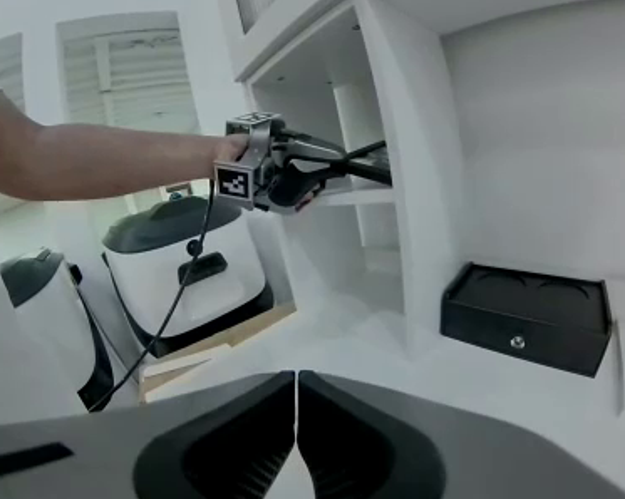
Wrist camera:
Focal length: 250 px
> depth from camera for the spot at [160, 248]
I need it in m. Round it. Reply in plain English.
Roughly 0.68 m from the viewpoint.
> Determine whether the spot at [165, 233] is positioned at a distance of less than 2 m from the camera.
yep
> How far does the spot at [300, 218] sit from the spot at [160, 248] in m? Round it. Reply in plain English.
About 0.46 m, straight-line.
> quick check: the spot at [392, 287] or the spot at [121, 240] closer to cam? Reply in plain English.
Pretty sure it's the spot at [392, 287].
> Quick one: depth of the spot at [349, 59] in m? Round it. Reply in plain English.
It's roughly 0.38 m from the lens.
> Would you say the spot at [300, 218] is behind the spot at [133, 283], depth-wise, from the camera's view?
nope
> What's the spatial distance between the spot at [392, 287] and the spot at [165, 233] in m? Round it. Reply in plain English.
It's about 0.65 m.
